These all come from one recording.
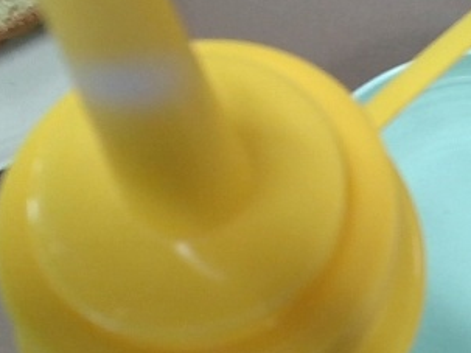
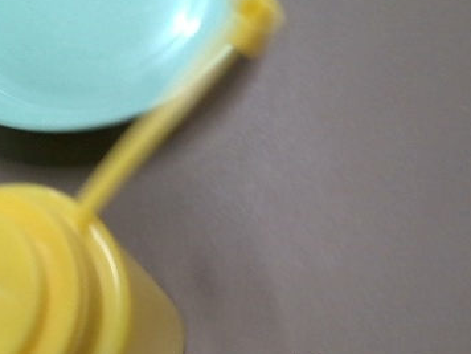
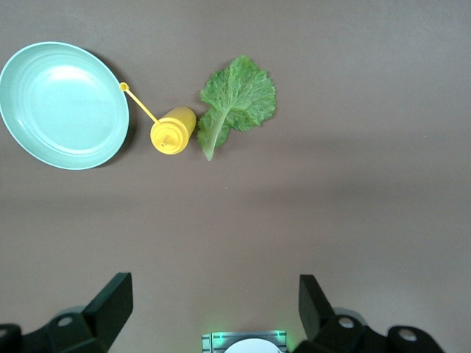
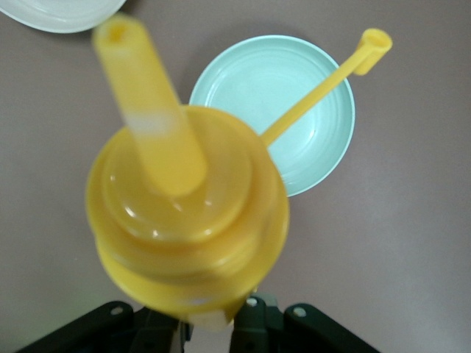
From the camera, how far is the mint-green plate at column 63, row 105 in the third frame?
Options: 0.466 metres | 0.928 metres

0.466 metres

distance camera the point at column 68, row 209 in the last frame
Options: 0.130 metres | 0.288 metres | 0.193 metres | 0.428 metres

0.428 metres

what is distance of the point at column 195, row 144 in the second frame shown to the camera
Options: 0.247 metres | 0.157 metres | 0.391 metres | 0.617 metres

0.247 metres

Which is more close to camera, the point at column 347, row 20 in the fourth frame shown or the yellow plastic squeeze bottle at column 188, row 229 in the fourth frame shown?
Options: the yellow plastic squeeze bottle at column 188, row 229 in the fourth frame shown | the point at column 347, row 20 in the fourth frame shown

the yellow plastic squeeze bottle at column 188, row 229 in the fourth frame shown

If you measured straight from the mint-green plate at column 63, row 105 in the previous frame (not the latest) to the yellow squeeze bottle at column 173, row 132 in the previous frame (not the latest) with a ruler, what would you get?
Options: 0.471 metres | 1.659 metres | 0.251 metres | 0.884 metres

0.251 metres

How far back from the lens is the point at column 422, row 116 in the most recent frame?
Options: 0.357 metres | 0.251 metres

0.357 metres

